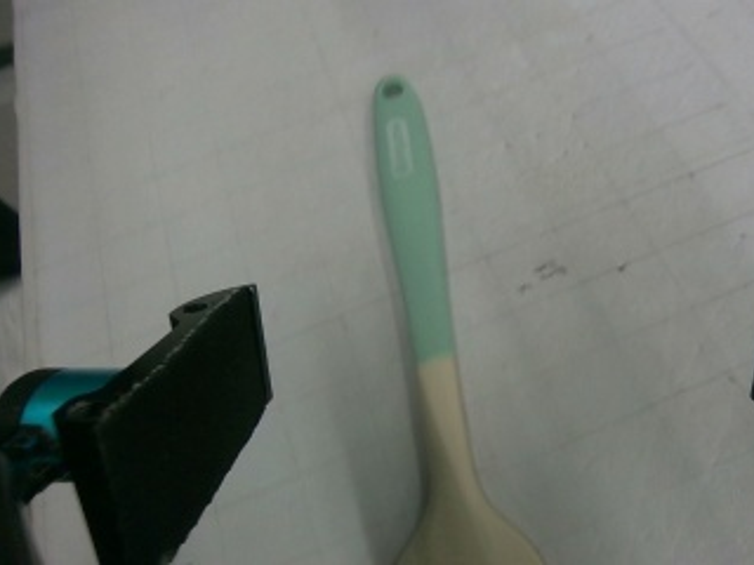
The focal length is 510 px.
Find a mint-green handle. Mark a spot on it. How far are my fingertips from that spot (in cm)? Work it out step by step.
Where the fingertips would meet: pixel (494, 311), depth ≈ 11.2 cm
Mint-green handle: pixel (408, 177), depth ≈ 17.2 cm
Forward = object depth - fingertip depth = 17.2 - 11.2 = 6.0 cm
Right of the fingertips ≈ -2.4 cm
Down from the fingertips ≈ -4.1 cm
Distance = √(forward² + right² + down²) = √(6.0² + (-2.4)² + (-4.1)²) = 7.7 cm
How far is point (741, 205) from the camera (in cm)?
15.5
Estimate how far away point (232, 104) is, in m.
0.19
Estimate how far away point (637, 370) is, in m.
0.14
